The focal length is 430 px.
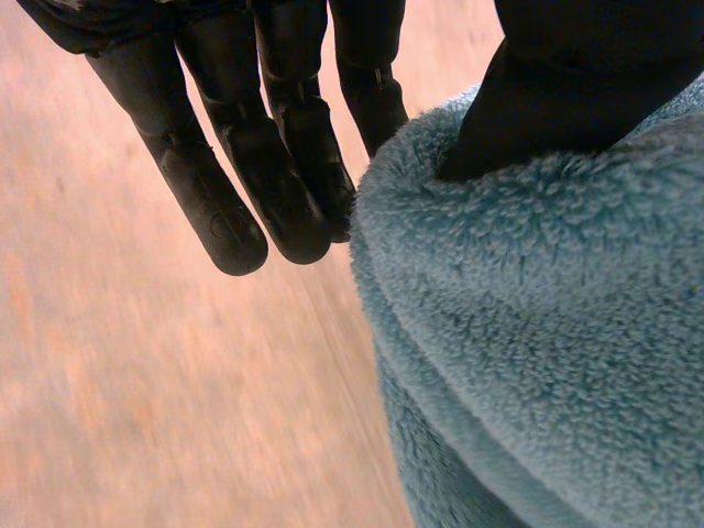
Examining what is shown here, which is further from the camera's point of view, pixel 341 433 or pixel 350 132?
pixel 350 132

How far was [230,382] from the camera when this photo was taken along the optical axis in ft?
1.774

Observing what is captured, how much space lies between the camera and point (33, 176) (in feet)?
1.910

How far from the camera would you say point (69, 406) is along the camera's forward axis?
1.641 feet

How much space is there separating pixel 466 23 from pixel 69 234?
773 mm

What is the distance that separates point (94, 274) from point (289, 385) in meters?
0.291

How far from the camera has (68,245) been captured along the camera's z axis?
22.07 inches

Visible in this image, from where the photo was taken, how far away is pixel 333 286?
1.990ft

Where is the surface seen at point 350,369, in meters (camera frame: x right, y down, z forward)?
(-0.004, 0.134, 0.572)

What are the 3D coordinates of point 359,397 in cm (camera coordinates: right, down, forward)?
(0.8, 16.9, 56.2)

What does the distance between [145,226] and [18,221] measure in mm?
157

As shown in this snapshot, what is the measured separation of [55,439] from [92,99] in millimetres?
472

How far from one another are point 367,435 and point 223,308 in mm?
248

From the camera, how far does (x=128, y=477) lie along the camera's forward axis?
0.487 meters

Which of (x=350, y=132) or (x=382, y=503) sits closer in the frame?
(x=382, y=503)

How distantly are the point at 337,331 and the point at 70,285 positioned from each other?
346 millimetres

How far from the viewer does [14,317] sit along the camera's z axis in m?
0.521

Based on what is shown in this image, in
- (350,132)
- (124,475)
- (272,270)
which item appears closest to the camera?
(124,475)

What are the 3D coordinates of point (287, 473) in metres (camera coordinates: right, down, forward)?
(-0.079, 0.248, 0.517)

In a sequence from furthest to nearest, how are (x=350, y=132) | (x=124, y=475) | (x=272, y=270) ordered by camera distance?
(x=350, y=132)
(x=272, y=270)
(x=124, y=475)

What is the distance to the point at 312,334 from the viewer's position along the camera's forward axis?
1.900 ft

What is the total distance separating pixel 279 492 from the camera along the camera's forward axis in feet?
1.669
